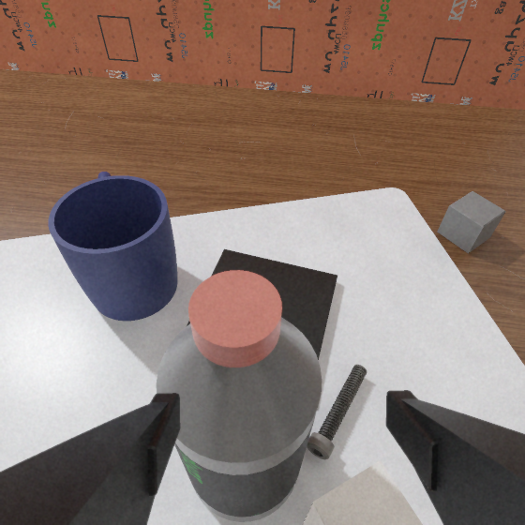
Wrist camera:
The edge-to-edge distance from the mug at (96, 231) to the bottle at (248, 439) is 90 mm.
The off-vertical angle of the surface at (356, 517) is 90 deg.
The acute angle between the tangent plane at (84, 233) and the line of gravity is 2 deg.
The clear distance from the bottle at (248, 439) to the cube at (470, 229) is 224 mm.
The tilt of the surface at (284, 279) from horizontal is 0 deg.
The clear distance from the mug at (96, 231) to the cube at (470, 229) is 236 mm.
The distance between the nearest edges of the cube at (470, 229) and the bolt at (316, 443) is 161 mm.
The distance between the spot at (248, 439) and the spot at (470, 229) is 292 mm.
